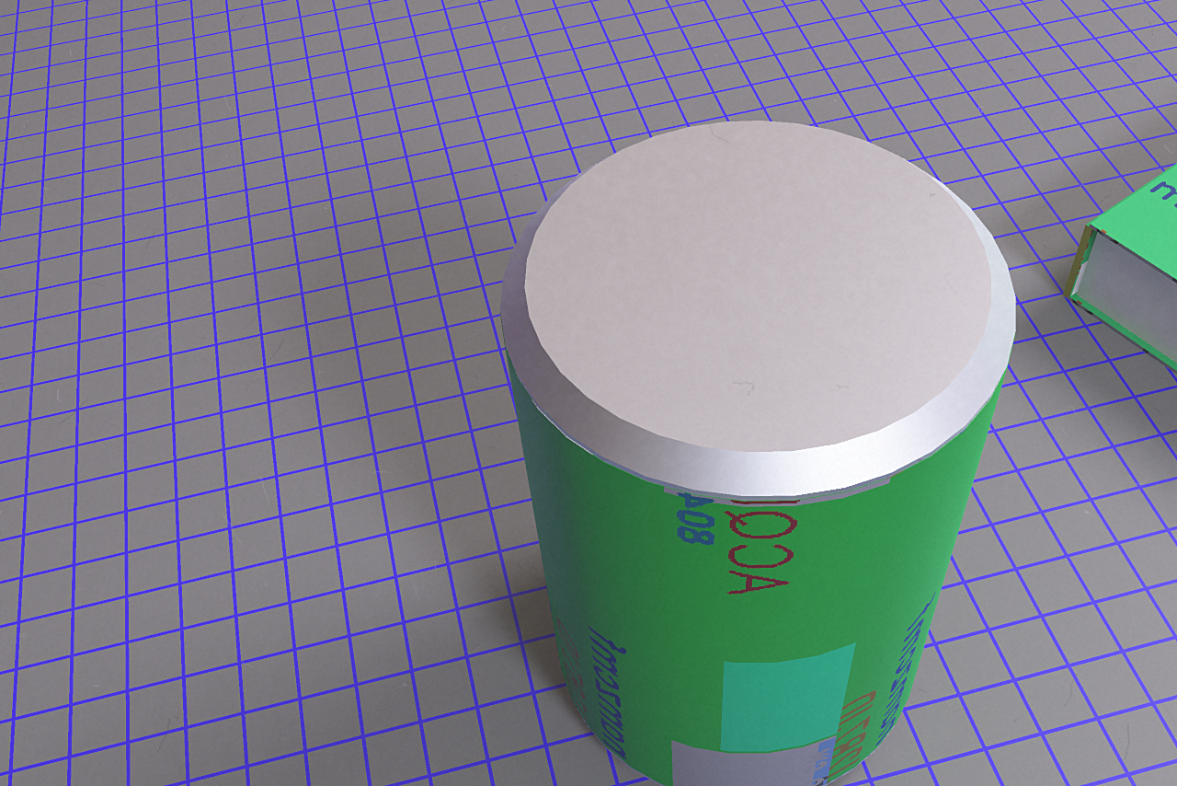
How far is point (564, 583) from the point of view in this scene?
0.681 ft

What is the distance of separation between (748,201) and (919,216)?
0.025 metres

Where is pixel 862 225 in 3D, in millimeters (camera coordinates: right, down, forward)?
(40, -24, 183)

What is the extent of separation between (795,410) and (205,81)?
0.300 meters

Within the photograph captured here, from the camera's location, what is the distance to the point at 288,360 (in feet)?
1.058

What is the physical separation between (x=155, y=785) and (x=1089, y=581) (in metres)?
0.198

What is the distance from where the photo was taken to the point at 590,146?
36.9cm

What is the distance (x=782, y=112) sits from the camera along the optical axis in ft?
1.224

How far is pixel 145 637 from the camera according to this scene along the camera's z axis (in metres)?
0.273

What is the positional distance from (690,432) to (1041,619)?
0.137 m

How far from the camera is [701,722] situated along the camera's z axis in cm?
21.3

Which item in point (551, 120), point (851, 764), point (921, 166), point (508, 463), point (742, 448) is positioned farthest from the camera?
point (551, 120)

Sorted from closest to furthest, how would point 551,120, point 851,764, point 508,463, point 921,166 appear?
1. point 851,764
2. point 508,463
3. point 921,166
4. point 551,120

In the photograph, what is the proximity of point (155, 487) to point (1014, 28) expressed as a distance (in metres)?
0.288

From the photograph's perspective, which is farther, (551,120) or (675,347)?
(551,120)

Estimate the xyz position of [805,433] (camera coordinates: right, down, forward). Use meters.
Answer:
(0.028, 0.005, 0.160)

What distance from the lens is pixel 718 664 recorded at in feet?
0.641

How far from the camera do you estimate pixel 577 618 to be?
0.697ft

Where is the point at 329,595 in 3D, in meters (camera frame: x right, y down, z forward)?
(-0.057, 0.045, 0.277)

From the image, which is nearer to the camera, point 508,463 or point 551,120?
point 508,463

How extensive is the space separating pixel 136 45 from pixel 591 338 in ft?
1.006

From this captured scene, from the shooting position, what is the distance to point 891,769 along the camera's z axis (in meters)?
0.244

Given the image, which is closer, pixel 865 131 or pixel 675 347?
pixel 675 347
